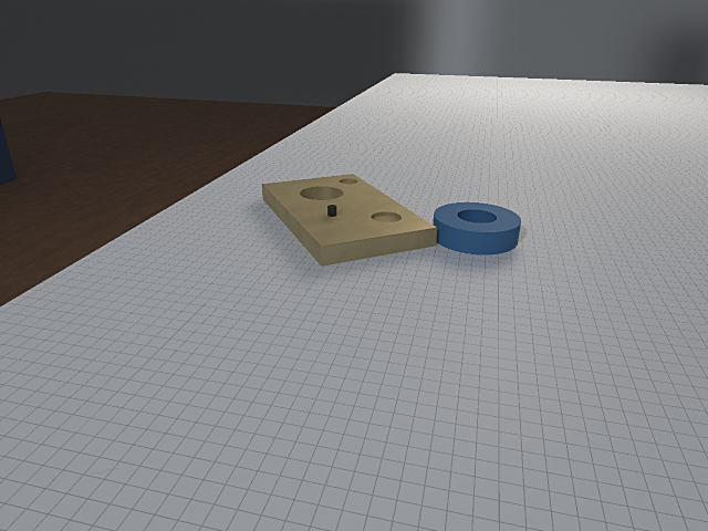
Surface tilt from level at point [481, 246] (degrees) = 90°
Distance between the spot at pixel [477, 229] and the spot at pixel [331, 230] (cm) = 11 cm
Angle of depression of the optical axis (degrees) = 26°
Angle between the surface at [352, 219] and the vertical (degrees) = 90°
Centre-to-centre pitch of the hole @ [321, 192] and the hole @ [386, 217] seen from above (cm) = 8 cm
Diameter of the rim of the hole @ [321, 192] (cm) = 4 cm
